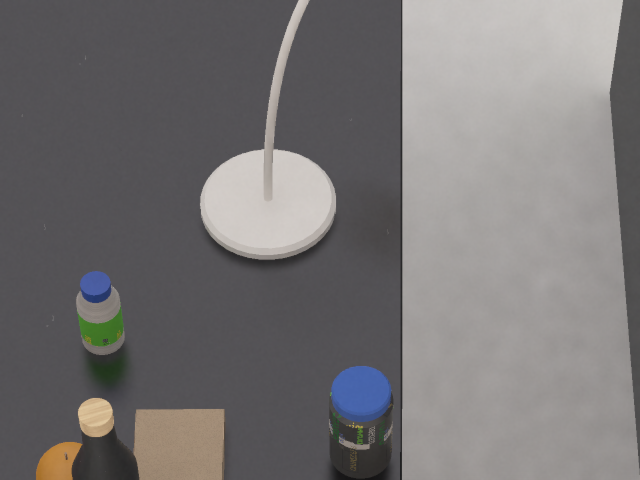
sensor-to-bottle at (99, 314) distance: 2.1 meters
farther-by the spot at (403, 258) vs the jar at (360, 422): 1.2 meters
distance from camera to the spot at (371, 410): 2.0 meters
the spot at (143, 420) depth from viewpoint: 2.1 meters
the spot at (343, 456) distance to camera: 2.1 meters
